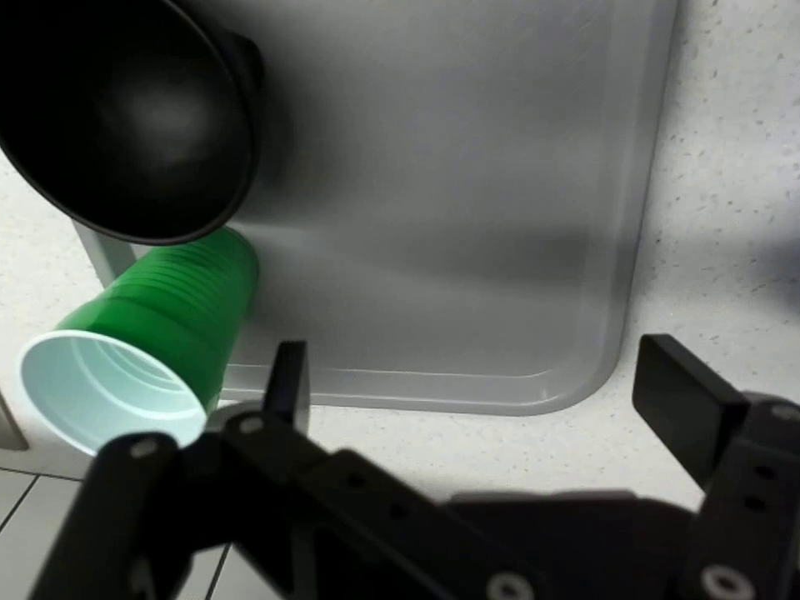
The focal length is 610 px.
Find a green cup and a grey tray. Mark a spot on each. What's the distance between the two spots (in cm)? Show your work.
Green cup: pixel (121, 372), depth ≈ 32.5 cm
Grey tray: pixel (439, 219), depth ≈ 32.1 cm
Offset across the image ≈ 18.8 cm
Depth offset = 32.5 − 32.1 = 0.4 cm
Straight-line distance = √(offset across the image² + depth offset²) = √(18.8² + 0.4²) = 18.8 cm
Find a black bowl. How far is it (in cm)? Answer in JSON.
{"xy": [117, 84], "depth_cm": 28.2}
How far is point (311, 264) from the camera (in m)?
0.356
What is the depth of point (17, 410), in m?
0.518
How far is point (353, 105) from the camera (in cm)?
29.2
